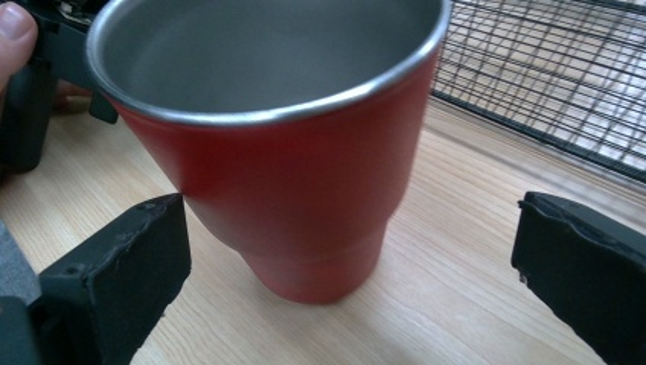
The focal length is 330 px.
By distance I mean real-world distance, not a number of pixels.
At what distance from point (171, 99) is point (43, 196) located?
0.612 ft

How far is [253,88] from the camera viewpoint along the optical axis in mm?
125

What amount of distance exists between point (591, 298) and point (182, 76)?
124 mm

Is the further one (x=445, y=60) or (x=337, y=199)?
(x=445, y=60)

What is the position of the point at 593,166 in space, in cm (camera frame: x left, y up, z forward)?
(-16.7, 1.0, 20.2)

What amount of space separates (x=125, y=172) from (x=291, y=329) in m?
0.161

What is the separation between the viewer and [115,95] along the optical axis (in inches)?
2.51

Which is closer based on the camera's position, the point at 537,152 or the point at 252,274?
the point at 252,274

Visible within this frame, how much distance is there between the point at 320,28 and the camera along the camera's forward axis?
0.119 m

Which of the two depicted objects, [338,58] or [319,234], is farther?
[338,58]

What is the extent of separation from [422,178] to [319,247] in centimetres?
12.9

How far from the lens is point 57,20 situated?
18.1 cm

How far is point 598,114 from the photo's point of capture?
0.214 meters

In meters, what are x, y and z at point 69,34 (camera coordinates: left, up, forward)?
(0.137, 0.081, 0.179)

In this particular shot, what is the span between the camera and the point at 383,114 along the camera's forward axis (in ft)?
0.204

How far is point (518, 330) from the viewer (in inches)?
5.93

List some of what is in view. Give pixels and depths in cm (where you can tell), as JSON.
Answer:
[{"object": "wire basket", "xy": [547, 84]}, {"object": "red cup", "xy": [297, 183], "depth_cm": 6.9}]

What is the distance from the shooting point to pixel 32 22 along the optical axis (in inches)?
6.65
